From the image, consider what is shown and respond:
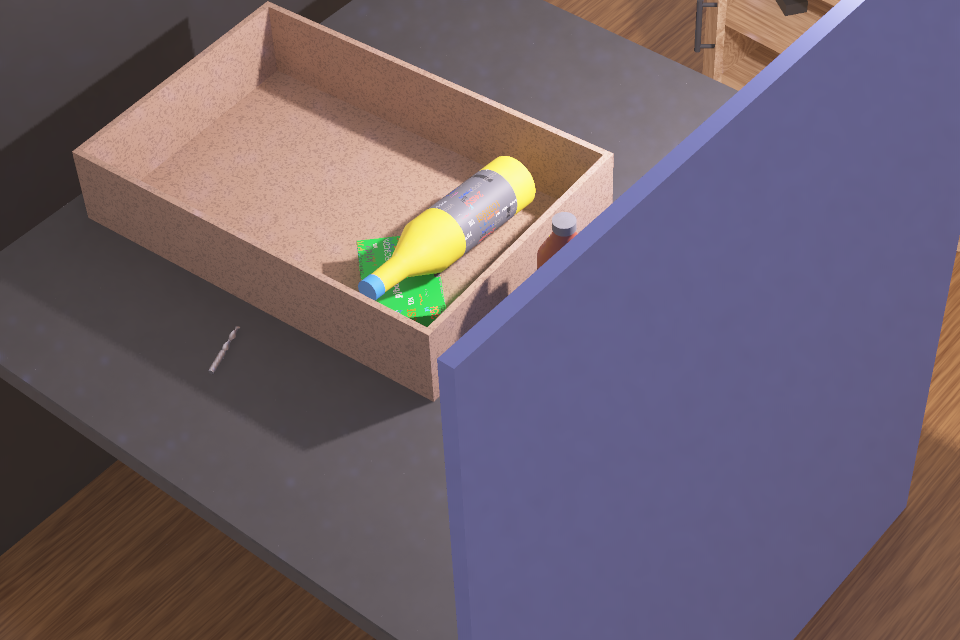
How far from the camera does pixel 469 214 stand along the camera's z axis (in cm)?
247.7

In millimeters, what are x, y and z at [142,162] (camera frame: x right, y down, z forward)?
(-471, -220, 2687)

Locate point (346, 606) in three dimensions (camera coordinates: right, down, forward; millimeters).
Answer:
(-152, 325, 2185)

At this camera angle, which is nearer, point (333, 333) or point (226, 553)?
point (333, 333)

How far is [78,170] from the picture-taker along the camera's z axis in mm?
2589

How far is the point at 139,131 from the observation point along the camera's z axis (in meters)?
2.653

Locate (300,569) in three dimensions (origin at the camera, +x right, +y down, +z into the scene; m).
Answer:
(-0.207, 0.288, 2.222)

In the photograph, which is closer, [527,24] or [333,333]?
[333,333]

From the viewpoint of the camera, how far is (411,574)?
7.254ft

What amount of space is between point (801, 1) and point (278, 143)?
1.398m

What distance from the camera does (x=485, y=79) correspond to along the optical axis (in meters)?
2.834

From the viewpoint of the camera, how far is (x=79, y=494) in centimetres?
320.4

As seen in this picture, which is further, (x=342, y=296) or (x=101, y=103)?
(x=101, y=103)

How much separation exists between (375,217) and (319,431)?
1.265 feet

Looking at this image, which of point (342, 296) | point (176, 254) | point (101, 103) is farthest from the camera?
point (101, 103)

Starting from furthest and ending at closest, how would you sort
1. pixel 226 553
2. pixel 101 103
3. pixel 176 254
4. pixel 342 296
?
pixel 226 553 > pixel 101 103 > pixel 176 254 > pixel 342 296

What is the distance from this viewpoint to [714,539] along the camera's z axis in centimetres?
245.3

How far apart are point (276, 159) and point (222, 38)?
0.189 meters

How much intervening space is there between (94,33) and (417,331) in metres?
0.766

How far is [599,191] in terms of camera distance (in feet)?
8.333

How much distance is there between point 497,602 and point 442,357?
1.304ft

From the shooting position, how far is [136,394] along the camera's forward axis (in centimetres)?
242.1

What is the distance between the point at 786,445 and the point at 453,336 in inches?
18.83
